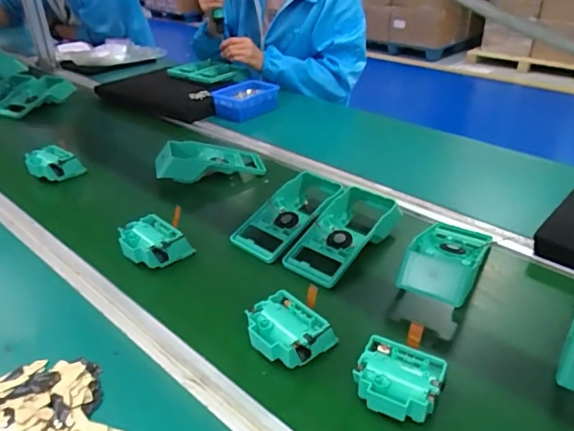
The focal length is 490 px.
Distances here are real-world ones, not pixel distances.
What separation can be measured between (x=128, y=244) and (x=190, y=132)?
1.591 ft

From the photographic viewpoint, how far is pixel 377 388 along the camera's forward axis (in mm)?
434

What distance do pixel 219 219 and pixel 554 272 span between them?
0.473 meters

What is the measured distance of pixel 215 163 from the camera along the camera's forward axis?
2.752 ft

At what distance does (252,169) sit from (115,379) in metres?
0.461

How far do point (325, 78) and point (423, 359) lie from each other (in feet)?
3.396

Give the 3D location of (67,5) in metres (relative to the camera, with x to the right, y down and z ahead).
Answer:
(-0.778, -0.741, 1.716)

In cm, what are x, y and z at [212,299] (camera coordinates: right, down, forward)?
(-9.7, 10.9, 63.2)

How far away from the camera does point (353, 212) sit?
733 mm

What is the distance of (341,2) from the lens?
4.321 ft

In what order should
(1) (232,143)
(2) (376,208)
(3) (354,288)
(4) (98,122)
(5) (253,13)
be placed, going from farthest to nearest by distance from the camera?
(5) (253,13), (4) (98,122), (1) (232,143), (2) (376,208), (3) (354,288)

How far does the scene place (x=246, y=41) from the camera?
1265 mm

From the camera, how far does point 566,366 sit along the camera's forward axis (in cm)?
45.2

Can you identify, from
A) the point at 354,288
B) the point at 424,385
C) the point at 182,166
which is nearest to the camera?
the point at 424,385

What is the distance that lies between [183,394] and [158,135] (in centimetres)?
73.8

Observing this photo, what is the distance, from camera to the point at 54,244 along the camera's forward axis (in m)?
0.681

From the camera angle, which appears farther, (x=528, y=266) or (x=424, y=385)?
(x=528, y=266)

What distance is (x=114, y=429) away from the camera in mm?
432

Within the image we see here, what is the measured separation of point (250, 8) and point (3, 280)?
46.46 inches

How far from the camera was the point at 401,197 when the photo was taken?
0.788m

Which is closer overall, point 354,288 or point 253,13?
point 354,288

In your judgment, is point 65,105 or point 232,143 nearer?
point 232,143

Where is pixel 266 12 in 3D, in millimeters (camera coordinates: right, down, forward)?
(-61, -587, 1401)
